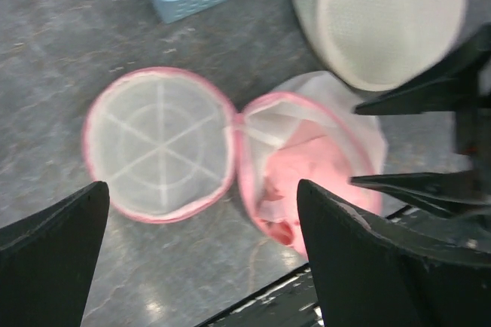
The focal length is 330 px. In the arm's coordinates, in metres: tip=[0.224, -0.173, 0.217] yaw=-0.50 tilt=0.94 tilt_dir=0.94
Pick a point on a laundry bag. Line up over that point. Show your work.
Laundry bag: at (172, 142)
Going straight down, the gripper lands at: (170, 172)
Gap right in the image ≈ 0.003 m
Gap up in the image ≈ 0.032 m
Image right, in the arm's axes = (cos(yaw), sin(yaw)) = (cos(-0.50), sin(-0.50)) = (0.878, -0.479)
Image up, in the arm's axes = (-sin(yaw), cos(yaw)) = (0.479, 0.878)
Move = gap right × image right + gap up × image up = 0.003 × (0.878, -0.479) + 0.032 × (0.479, 0.878) = (0.018, 0.027) m
Target = tip + move = (0.224, -0.173) + (0.018, 0.027) = (0.242, -0.146) m
Distance to move = √(0.018² + 0.027²) = 0.032 m
Lined up before the move (within 0.02 m)? 0.032 ≥ 0.02, so no
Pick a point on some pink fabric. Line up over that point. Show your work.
Pink fabric: at (309, 159)
Going straight down, the gripper lands at: (170, 172)
Gap right in the image ≈ 0.136 m
Gap up in the image ≈ 0.014 m
Image right, in the arm's axes = (cos(yaw), sin(yaw)) = (cos(-0.50), sin(-0.50)) = (0.878, -0.479)
Image up, in the arm's axes = (-sin(yaw), cos(yaw)) = (0.479, 0.878)
Move = gap right × image right + gap up × image up = 0.136 × (0.878, -0.479) + 0.014 × (0.479, 0.878) = (0.126, -0.053) m
Target = tip + move = (0.224, -0.173) + (0.126, -0.053) = (0.350, -0.226) m
Distance to move = √(0.126² + (-0.053)²) = 0.137 m
Lined up before the move (within 0.02 m)? 0.137 ≥ 0.02, so no
